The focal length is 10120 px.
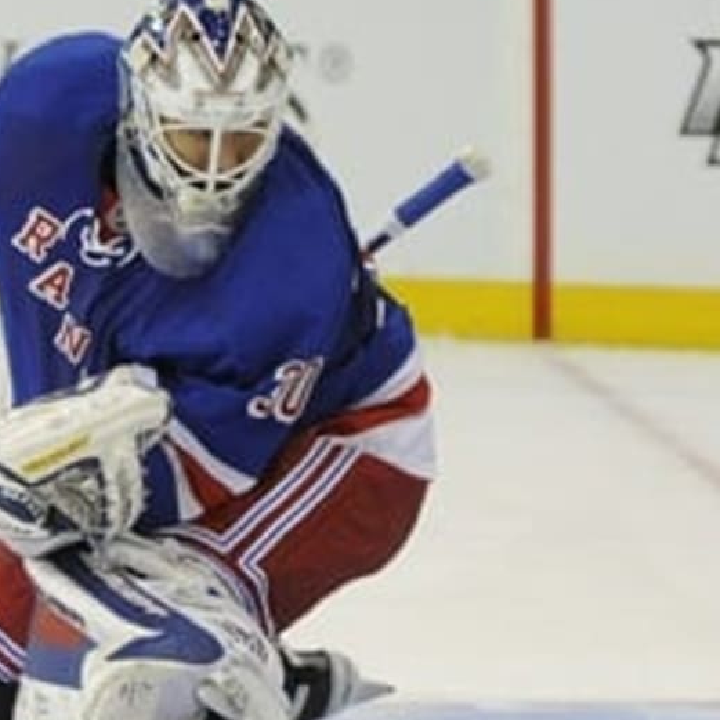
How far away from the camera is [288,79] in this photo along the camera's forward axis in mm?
8029

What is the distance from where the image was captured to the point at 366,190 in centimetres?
1645

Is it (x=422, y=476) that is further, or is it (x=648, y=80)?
(x=648, y=80)

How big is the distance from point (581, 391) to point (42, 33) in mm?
1954

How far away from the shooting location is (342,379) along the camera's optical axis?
8.58 meters

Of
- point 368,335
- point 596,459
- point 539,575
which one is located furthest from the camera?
point 596,459

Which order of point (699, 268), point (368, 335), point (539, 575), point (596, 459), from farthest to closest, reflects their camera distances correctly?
1. point (699, 268)
2. point (596, 459)
3. point (539, 575)
4. point (368, 335)

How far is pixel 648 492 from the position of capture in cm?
1285

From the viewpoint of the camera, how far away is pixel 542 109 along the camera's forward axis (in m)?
16.3

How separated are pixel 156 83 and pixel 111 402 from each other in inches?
10.7

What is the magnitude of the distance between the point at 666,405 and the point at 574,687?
5.02 metres

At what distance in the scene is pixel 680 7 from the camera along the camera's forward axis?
1631cm

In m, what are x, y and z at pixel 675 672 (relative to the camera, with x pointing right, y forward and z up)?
(0.31, 9.98, -0.31)

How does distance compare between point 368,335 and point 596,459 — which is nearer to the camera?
point 368,335

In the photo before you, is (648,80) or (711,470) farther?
(648,80)

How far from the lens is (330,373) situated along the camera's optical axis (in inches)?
337

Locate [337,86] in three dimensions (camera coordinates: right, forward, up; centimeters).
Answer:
(-4, 1643, 44)

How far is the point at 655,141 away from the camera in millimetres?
16261

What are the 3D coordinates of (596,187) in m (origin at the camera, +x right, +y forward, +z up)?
(0.38, 16.29, 0.28)

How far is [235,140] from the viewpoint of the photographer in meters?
8.01

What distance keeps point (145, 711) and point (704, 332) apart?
838 cm

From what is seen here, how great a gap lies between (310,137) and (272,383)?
8.09 meters

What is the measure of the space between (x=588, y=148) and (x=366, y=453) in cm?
771
